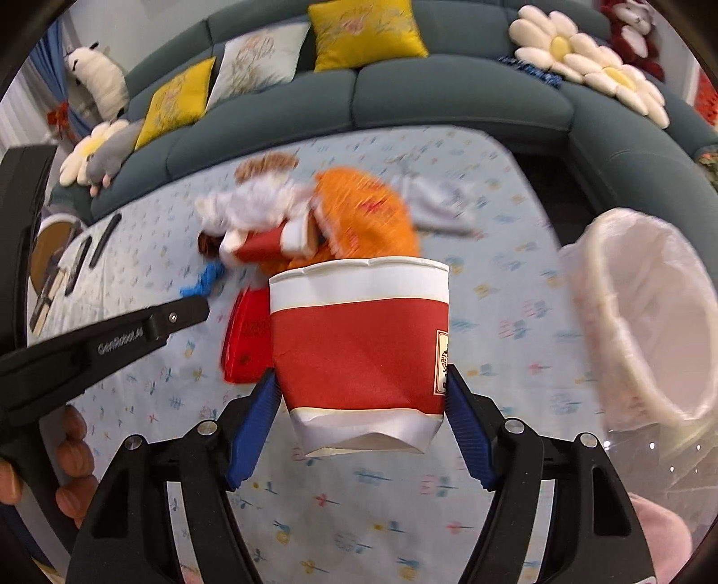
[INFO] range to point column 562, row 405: 16.3 centimeters
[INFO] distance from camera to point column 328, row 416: 9.6 centimeters
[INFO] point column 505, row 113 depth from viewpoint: 57.5 centimeters
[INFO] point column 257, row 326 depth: 22.7 centimeters
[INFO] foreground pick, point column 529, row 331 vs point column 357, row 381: point column 357, row 381
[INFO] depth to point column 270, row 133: 69.3 centimeters
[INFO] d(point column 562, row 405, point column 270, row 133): 89.8 centimeters
